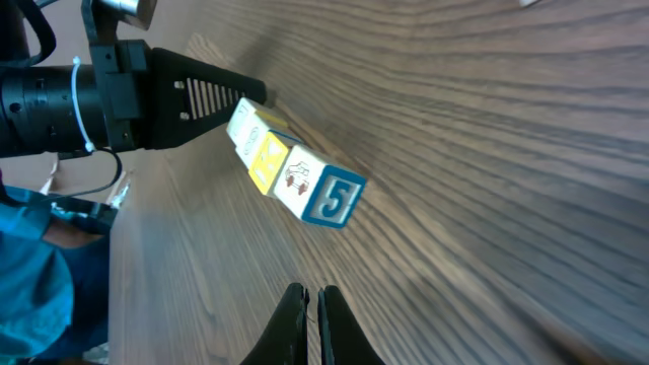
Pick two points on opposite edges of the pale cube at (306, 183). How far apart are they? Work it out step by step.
True span ≈ 4.2 cm
Edge pixels: (281, 171), (353, 207)
Span in the image = √((353 - 281)² + (207 - 171)²) = 80 px
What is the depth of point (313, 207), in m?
0.156
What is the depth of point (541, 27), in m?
0.123
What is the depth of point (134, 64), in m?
0.195
